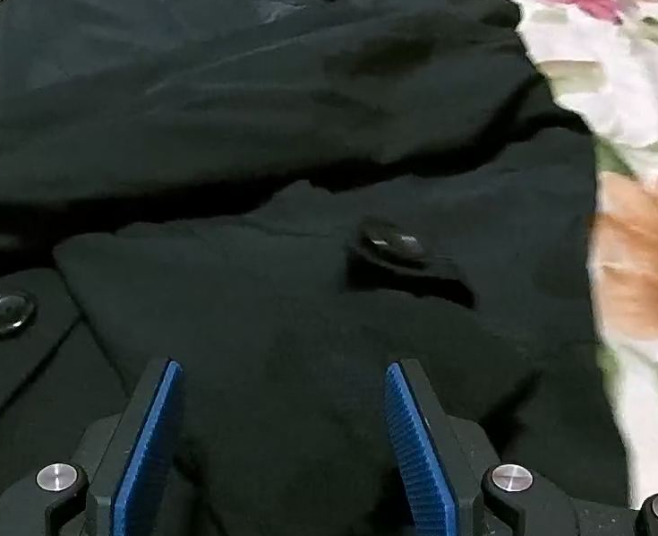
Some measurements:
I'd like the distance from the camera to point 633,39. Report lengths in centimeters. About 47.8 cm from the camera.
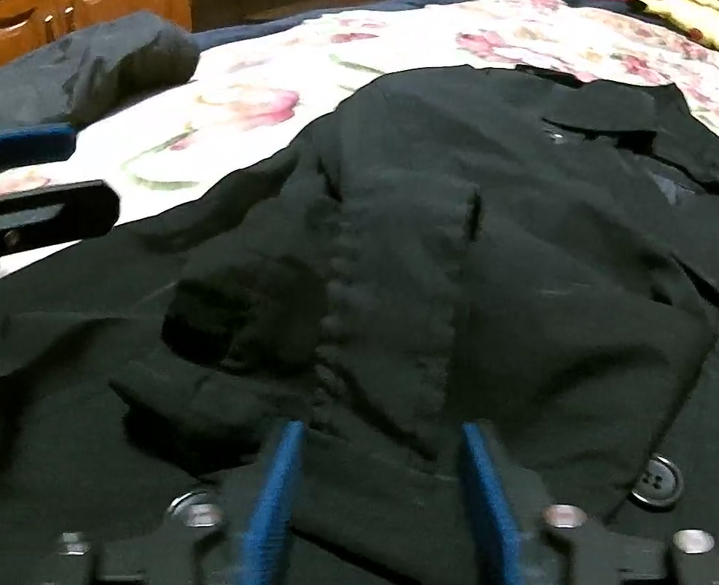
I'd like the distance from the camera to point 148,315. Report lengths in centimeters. About 18.5 cm from the camera.
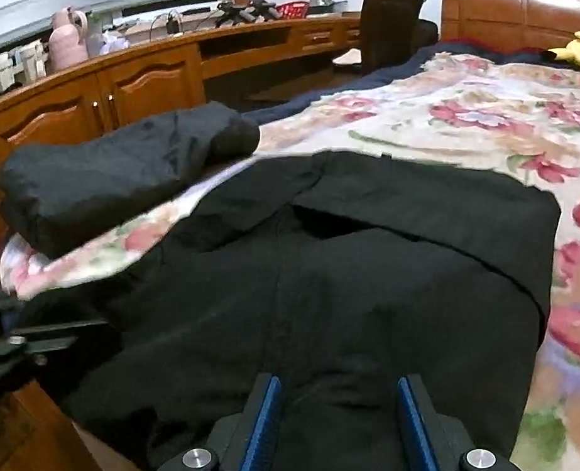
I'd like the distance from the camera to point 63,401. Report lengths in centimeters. About 14.0 cm from the camera.
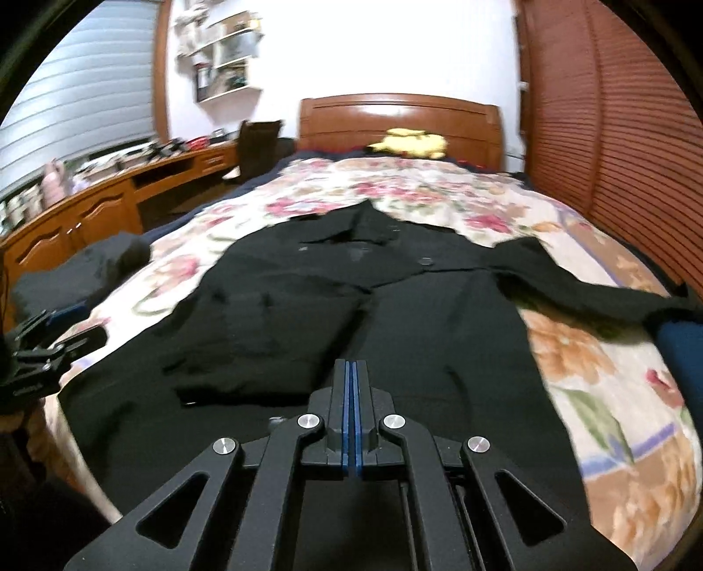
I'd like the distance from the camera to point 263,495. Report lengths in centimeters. About 4.8 cm from the camera.
